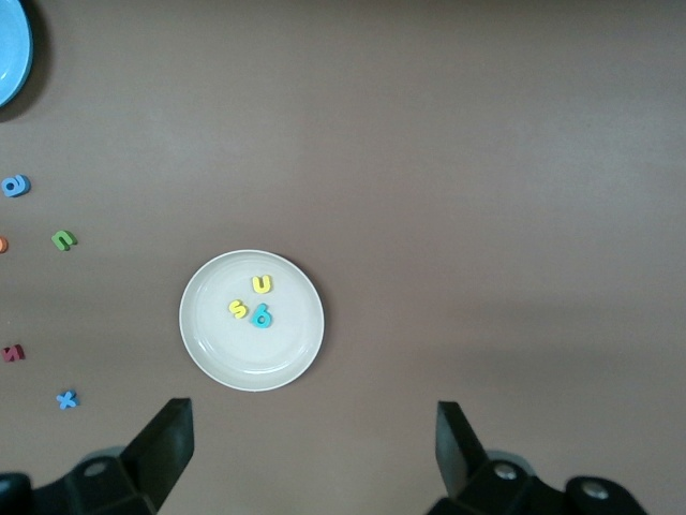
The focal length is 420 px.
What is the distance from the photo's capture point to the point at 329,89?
1.775 feet

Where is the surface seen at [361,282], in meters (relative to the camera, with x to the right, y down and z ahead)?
(0.022, 0.032, 0.575)

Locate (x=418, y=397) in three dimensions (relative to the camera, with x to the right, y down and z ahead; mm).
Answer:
(105, 199, 596)

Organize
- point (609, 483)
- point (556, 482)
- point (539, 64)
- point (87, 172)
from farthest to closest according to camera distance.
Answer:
1. point (556, 482)
2. point (87, 172)
3. point (539, 64)
4. point (609, 483)

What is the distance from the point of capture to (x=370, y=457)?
2.007 ft

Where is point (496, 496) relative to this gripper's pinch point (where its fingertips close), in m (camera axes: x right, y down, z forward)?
(0.046, -0.005, -0.069)

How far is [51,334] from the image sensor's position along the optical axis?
0.60 meters

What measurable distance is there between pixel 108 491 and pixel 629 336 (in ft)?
2.17

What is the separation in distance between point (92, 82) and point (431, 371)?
60.9cm

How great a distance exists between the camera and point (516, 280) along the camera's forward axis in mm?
568

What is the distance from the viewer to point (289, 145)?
1.812 feet

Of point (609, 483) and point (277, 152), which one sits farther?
point (277, 152)

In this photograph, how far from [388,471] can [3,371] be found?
1.938 feet

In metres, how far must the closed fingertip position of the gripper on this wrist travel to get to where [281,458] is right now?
0.52

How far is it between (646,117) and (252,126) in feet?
1.69

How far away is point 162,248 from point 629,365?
67.7 cm

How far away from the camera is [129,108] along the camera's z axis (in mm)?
552

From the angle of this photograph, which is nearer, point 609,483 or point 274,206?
point 609,483

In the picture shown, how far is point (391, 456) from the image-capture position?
2.002 feet

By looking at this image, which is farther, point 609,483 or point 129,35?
point 129,35

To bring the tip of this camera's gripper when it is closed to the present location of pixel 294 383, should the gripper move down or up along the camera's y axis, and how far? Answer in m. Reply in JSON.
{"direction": "down", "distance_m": 0.120}

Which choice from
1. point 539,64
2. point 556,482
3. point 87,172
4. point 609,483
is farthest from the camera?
point 556,482

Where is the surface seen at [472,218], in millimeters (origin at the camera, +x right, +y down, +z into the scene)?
(170, -55, 559)

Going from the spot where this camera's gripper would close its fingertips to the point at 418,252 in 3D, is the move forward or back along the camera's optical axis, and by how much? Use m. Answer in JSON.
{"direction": "forward", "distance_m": 0.403}

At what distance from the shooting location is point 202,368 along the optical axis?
577 millimetres

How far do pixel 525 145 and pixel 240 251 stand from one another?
0.40 metres

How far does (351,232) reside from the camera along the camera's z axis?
22.29 inches
